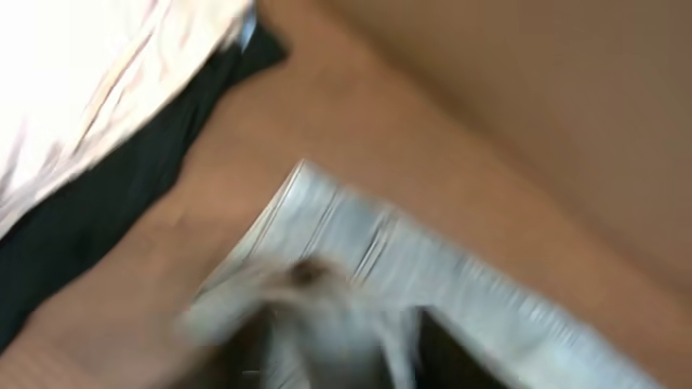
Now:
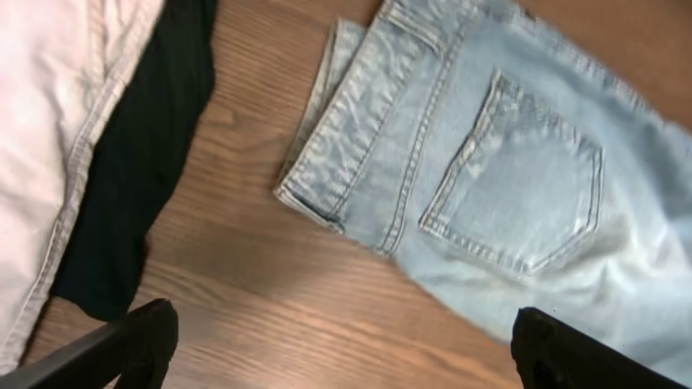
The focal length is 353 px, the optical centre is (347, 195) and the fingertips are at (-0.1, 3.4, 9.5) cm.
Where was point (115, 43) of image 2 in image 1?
[97, 131]
